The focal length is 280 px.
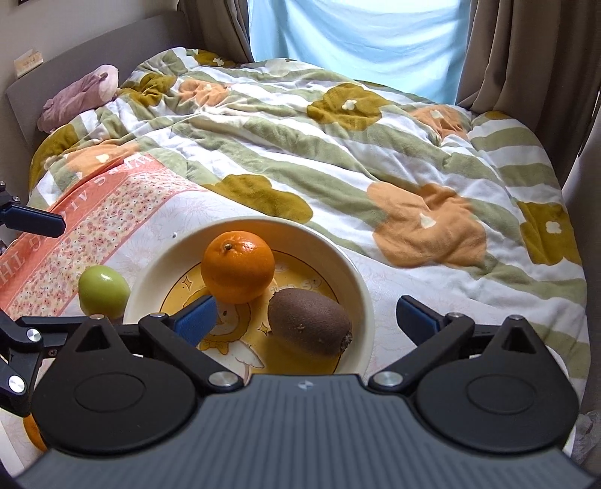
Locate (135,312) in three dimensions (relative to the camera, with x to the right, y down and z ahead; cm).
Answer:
(-14.0, 6.6, 19.7)

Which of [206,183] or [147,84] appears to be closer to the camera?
[206,183]

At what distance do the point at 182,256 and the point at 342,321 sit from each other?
0.515 feet

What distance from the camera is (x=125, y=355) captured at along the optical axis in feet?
0.189

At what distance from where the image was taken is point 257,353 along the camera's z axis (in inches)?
8.00

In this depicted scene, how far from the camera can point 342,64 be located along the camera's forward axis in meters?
1.221

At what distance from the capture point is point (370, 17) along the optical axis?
3.285 feet

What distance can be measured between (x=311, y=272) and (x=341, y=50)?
133.5cm

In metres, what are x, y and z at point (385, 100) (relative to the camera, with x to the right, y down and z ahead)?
(0.251, -0.405, 0.766)

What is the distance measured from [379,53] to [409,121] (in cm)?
68.6

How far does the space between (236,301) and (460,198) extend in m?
0.563

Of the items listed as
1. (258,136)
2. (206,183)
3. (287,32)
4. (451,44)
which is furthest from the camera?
(287,32)

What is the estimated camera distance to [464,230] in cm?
50.0

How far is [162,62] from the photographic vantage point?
1.037m

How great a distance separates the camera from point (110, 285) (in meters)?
0.200

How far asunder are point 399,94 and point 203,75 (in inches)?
33.08

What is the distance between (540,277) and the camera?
42.0 cm

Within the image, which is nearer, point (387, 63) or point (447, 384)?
point (447, 384)

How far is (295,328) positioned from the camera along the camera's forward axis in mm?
184

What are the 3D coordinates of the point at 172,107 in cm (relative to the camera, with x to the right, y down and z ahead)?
(-50.4, -47.8, 91.1)

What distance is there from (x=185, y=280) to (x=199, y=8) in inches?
63.72

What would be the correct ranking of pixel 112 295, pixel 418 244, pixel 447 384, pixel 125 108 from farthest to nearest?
pixel 125 108
pixel 418 244
pixel 112 295
pixel 447 384

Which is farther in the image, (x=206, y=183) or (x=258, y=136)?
(x=258, y=136)
